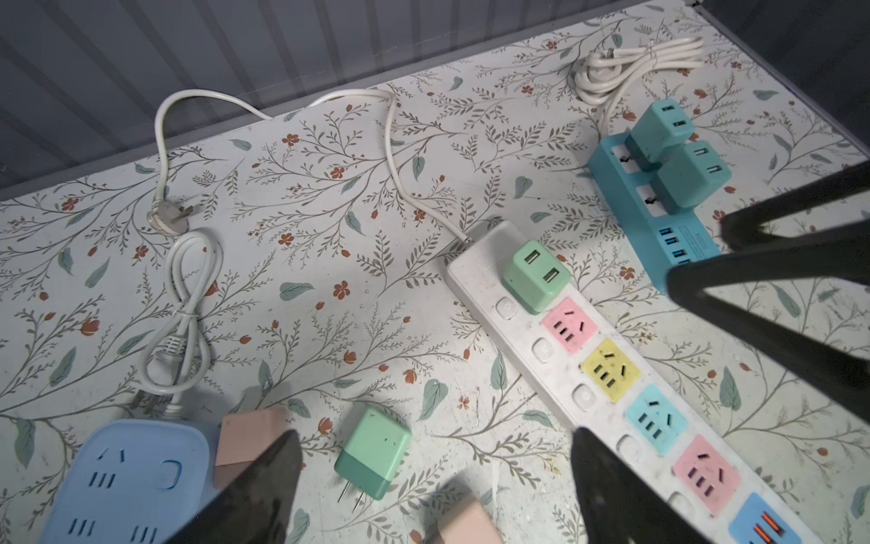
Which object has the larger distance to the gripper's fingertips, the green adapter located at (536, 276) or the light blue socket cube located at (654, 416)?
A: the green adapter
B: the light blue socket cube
B
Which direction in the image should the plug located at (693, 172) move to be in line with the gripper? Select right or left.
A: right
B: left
B
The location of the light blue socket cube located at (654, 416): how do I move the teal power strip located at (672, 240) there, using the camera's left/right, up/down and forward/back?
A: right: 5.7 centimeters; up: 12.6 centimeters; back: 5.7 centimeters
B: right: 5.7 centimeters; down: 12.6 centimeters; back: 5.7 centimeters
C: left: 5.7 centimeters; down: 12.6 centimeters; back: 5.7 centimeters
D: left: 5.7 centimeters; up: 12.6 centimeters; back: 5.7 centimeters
C
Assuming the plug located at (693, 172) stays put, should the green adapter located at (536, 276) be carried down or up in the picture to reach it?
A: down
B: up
B
